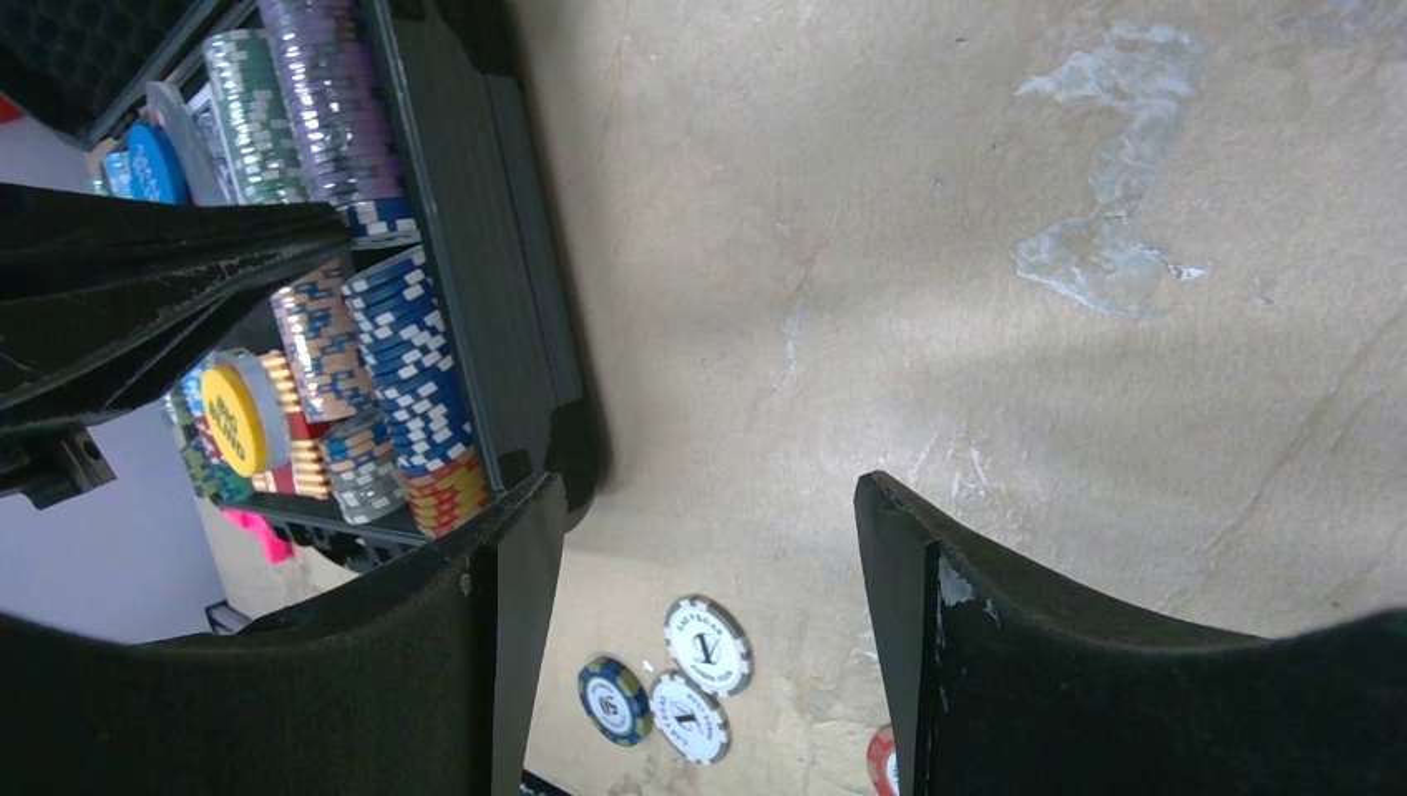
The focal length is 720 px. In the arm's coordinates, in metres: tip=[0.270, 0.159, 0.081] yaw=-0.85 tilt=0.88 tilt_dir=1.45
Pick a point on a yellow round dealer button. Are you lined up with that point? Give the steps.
Yellow round dealer button: at (231, 413)
Where the gripper would land, going straight down: (870, 408)
Offset right in the image ≈ -0.256 m
Offset up in the image ≈ -0.031 m
Image right, in the arm's axes = (cos(yaw), sin(yaw)) = (cos(-0.85), sin(-0.85)) = (0.660, -0.751)
Image up, in the arm's axes = (-sin(yaw), cos(yaw)) = (0.751, 0.660)
Move = offset right · image right + offset up · image up = -0.256 · (0.660, -0.751) + (-0.031) · (0.751, 0.660) = (-0.192, 0.172) m
New position = tip + move = (0.270, 0.159) + (-0.192, 0.172) = (0.078, 0.331) m
Distance to move = √((-0.192)² + 0.172²) = 0.258 m
Lined up (within 0.02 m)? 0.258 ≥ 0.02, so no
